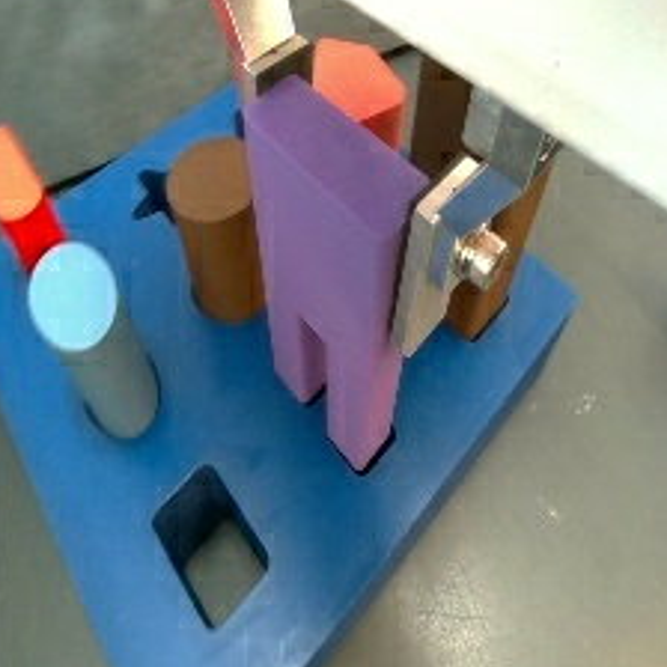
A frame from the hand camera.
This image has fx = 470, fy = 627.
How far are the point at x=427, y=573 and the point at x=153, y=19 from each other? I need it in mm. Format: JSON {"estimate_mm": 337}
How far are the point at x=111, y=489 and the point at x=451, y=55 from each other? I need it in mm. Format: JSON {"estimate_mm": 172}
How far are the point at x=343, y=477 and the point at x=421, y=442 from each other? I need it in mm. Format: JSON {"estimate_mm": 34}
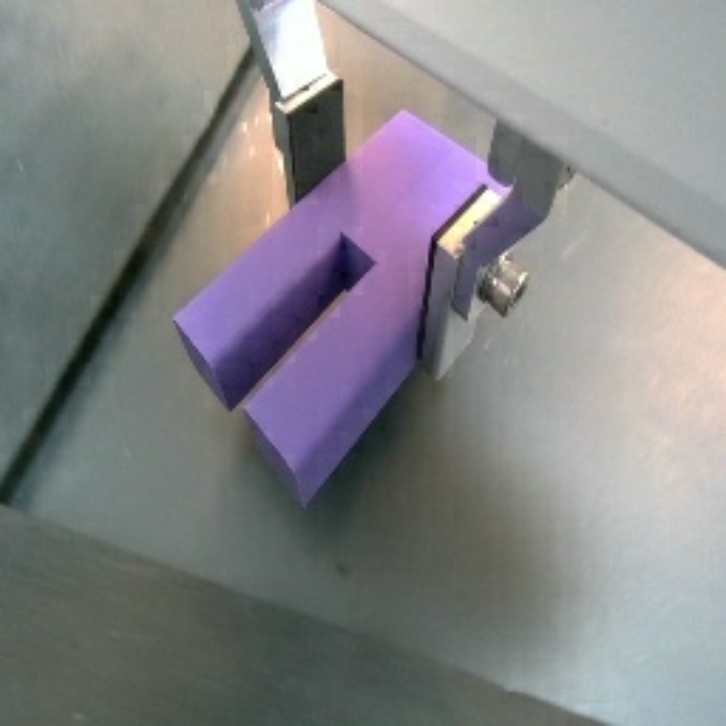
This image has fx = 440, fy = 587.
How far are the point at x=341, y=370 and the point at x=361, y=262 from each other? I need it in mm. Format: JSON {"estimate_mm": 36}
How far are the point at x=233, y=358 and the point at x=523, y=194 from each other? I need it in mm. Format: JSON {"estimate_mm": 88}
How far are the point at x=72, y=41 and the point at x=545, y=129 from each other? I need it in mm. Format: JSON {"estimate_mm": 198}
